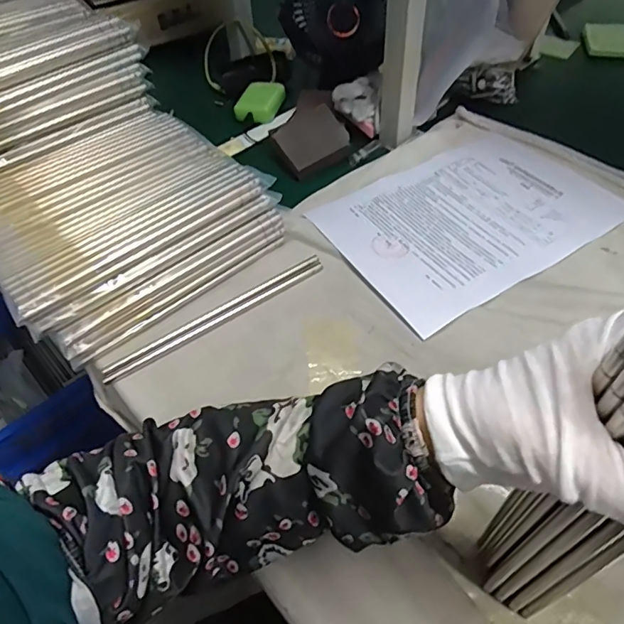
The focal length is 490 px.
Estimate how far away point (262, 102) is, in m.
0.692
